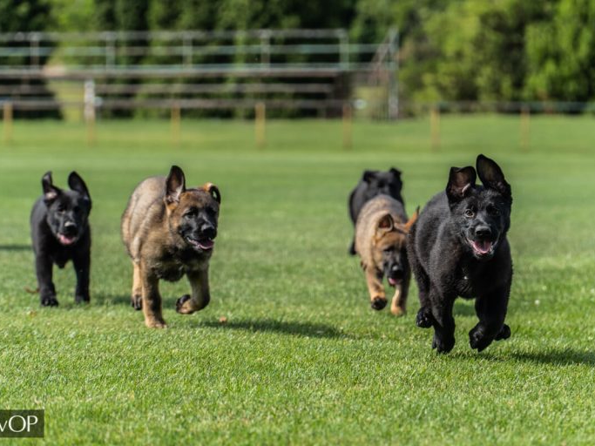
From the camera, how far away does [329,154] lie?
47433 millimetres

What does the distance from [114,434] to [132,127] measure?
52.0 meters

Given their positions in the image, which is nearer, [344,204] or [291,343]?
[291,343]

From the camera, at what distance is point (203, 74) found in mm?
60830

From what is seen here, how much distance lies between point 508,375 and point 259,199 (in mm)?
17711

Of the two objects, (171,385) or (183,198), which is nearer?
(171,385)

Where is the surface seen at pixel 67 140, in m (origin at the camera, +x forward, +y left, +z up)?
(53.57, 10.83, 3.88)

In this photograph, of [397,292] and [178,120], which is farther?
[178,120]

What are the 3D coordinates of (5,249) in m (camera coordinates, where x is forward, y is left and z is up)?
(14.58, 3.74, -0.34)

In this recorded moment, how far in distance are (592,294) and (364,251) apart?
2.31m

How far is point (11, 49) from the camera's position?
55392 millimetres

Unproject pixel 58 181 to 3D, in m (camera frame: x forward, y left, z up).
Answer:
(27.08, 5.68, 0.99)

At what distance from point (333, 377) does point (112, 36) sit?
56529 mm

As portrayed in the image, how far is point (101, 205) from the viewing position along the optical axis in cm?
2256

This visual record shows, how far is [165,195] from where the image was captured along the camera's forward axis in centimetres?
868

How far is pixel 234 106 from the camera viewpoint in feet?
198

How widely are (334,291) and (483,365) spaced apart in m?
4.04

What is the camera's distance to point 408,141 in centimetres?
5170

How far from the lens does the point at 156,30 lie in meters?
64.0

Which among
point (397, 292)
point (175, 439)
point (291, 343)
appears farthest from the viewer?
point (397, 292)

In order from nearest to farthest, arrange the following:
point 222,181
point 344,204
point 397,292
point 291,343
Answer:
1. point 291,343
2. point 397,292
3. point 344,204
4. point 222,181

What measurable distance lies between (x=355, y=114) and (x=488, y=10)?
15.5m

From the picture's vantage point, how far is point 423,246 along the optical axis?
800cm
